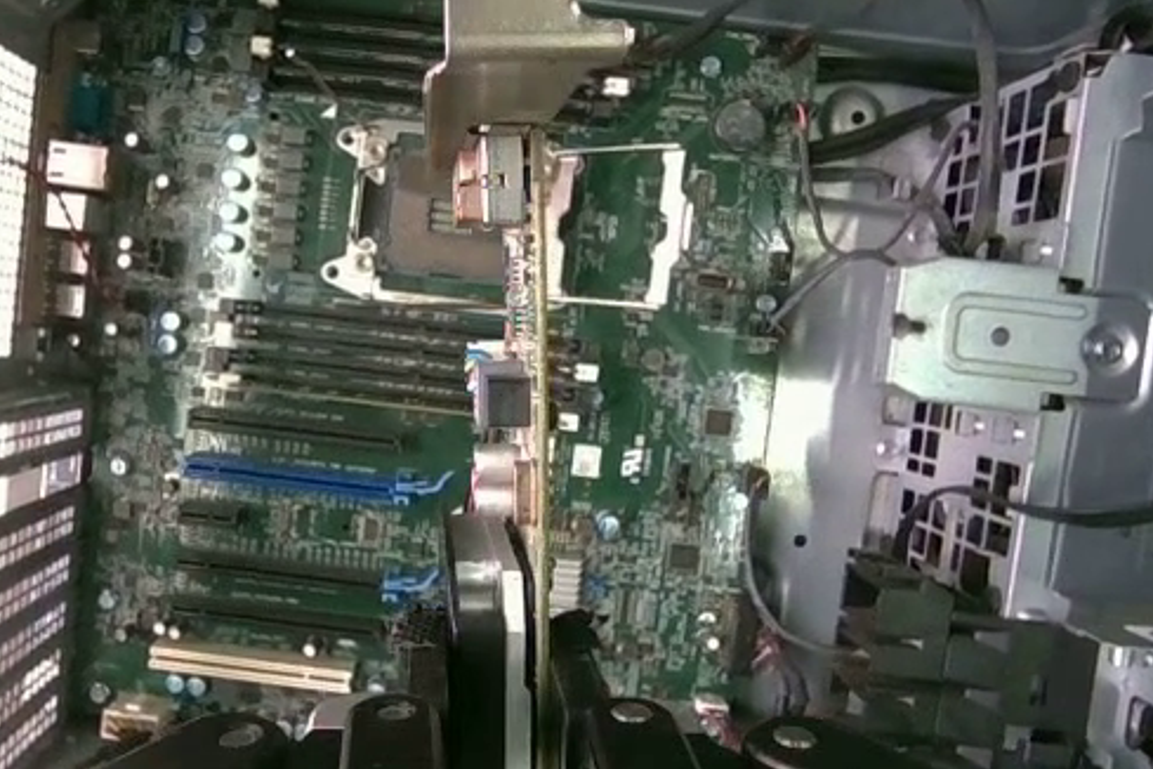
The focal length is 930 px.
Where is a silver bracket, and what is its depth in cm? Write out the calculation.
Location: (989, 333)
Edge pixels: (889, 324), (1142, 352)
Size in pixels = √((1142 - 889)² + (352 - 324)²) = 255 px
Physical size ≈ 8.7 cm
Depth = focal length · physical size / size in pixels = 930 · 8.7 / 255 = 31.7 cm
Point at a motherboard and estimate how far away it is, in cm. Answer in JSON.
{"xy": [286, 310], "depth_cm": 39.0}
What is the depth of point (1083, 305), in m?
0.308
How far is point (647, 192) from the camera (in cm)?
38.7
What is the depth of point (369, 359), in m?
0.390
